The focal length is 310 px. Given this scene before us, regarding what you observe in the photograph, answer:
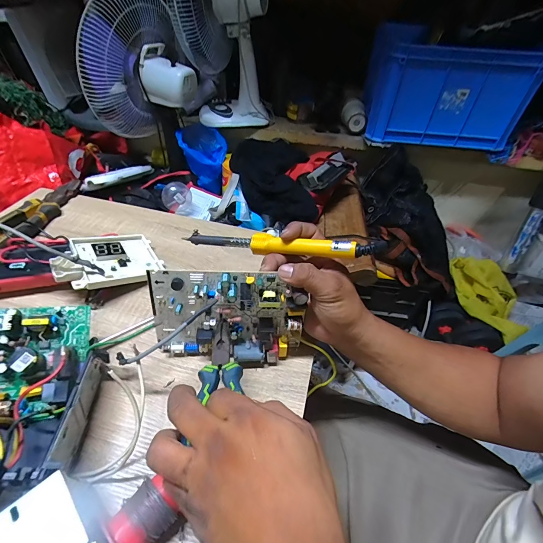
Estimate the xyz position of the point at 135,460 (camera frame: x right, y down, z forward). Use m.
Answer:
(-0.133, 0.186, 0.304)

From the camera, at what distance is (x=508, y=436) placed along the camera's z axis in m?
0.359

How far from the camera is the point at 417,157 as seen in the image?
1.227 m

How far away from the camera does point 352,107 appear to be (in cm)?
112.4

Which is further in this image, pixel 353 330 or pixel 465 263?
pixel 465 263

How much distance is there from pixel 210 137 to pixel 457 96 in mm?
895

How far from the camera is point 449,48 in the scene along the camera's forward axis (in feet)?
2.953

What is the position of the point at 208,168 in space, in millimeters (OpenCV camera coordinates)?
(-229, -377, 1132)

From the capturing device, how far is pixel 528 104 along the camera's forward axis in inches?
51.46

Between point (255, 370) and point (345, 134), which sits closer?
point (255, 370)

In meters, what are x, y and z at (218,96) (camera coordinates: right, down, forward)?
(-0.201, -0.664, 1.177)

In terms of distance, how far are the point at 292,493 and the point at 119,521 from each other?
151mm

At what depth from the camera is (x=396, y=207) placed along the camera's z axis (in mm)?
1146

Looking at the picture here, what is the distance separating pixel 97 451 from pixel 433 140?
1.319 metres

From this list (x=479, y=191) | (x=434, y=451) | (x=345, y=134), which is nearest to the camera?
(x=434, y=451)

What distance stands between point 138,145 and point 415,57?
3.475ft

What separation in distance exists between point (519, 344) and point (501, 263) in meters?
0.511

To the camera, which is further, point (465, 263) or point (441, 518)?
point (465, 263)

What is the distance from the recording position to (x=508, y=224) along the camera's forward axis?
1.481 meters

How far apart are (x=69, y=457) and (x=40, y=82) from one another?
1.215 meters

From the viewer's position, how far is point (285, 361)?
1.272 ft

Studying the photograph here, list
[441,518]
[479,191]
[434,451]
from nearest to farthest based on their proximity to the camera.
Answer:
[441,518]
[434,451]
[479,191]

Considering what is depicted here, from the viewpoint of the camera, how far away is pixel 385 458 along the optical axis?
16.87 inches
